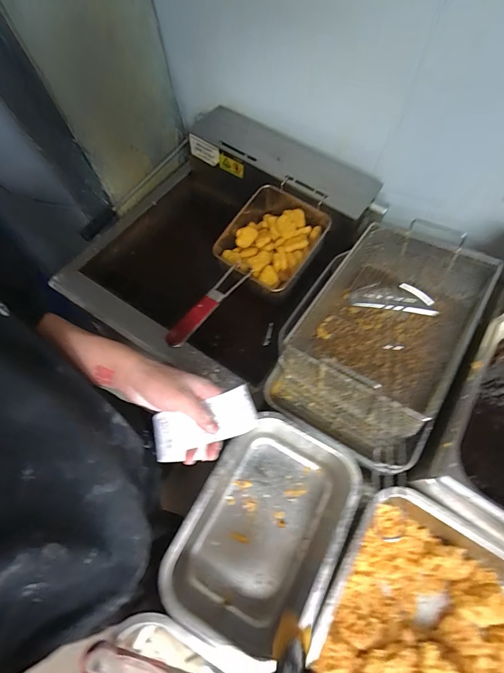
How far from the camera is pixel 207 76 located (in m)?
0.915

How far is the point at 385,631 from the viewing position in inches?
21.21

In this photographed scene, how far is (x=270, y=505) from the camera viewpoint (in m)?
0.622

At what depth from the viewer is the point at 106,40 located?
68.9cm

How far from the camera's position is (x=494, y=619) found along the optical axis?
53.7 centimetres

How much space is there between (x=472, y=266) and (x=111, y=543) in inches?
33.96

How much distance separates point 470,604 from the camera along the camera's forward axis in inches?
21.43

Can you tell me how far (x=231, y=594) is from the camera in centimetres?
56.0

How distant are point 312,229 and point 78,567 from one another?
0.737 m

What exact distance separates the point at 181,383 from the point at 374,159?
671mm

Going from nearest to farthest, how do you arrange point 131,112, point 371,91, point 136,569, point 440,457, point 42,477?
point 42,477 → point 136,569 → point 440,457 → point 371,91 → point 131,112

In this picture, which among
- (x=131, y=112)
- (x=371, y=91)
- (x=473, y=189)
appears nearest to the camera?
(x=371, y=91)

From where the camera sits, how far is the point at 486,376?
0.663 meters

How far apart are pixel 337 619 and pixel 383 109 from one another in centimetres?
85.1

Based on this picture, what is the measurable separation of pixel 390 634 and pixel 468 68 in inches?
31.44

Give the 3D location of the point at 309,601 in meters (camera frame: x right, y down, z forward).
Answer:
(0.080, 0.370, 0.490)

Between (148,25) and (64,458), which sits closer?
(64,458)

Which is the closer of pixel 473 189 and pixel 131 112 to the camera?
pixel 473 189

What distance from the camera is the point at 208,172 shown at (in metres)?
0.940

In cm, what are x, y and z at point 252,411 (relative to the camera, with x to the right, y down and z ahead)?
(0.0, 9.7, 45.4)

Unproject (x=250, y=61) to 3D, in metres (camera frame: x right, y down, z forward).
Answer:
(-0.003, -0.613, 0.784)

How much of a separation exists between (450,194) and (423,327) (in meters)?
0.313
